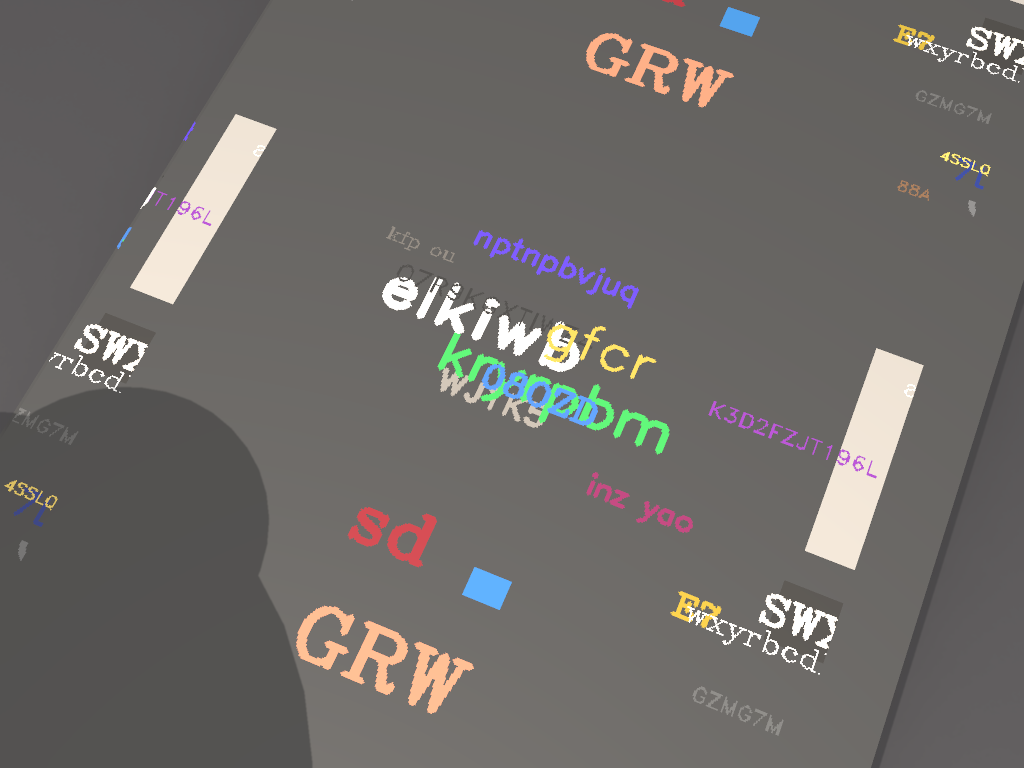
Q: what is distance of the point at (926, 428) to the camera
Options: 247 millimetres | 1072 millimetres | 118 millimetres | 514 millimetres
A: 247 millimetres
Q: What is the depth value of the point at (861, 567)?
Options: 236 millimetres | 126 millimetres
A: 236 millimetres
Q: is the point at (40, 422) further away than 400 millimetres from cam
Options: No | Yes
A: No
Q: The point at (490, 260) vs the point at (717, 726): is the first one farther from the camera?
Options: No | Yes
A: Yes
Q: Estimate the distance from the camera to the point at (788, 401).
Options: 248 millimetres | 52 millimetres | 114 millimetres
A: 248 millimetres
